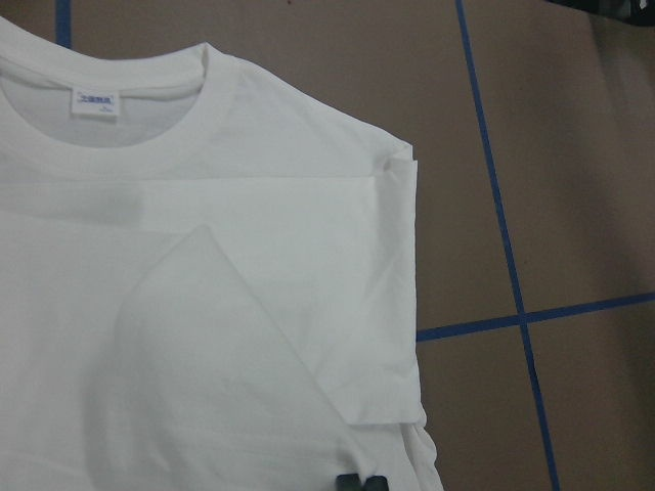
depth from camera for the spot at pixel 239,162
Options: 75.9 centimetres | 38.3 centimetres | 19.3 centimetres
38.3 centimetres
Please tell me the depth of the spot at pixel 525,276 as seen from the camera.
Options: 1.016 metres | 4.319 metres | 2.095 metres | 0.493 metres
0.493 metres
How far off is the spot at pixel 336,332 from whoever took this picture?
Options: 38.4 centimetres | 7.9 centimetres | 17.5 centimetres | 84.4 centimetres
38.4 centimetres
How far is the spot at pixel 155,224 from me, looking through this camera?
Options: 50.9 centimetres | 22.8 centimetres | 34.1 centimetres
34.1 centimetres
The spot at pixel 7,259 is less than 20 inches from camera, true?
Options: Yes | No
Yes
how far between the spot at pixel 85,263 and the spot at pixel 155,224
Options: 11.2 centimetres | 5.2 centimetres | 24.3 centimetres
5.2 centimetres
